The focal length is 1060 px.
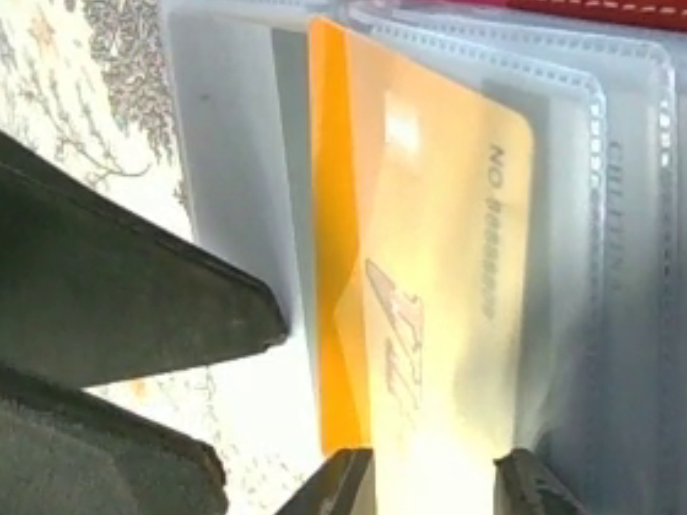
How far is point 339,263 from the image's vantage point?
0.573 ft

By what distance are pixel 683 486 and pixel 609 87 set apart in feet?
0.16

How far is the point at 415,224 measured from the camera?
154 mm

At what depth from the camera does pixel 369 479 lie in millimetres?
136

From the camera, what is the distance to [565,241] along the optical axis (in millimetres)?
127

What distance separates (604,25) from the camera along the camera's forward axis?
4.95 inches

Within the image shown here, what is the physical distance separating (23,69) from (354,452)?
257 millimetres

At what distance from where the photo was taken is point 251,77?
0.610ft

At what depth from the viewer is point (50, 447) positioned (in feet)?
0.50

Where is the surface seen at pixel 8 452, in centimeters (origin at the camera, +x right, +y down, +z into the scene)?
(-4.7, 2.8, 15.2)

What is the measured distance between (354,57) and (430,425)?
5.8 cm

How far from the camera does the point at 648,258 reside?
0.12m

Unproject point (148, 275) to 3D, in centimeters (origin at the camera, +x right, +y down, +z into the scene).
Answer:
(-3.5, 0.4, 19.8)

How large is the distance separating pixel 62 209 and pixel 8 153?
0.047ft

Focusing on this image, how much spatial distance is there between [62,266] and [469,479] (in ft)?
0.28

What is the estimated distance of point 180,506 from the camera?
0.15 metres

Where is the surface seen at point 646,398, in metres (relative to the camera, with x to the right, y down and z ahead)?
(0.036, 0.017, 0.124)

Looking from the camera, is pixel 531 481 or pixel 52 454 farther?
pixel 52 454

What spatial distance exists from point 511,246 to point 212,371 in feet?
0.52
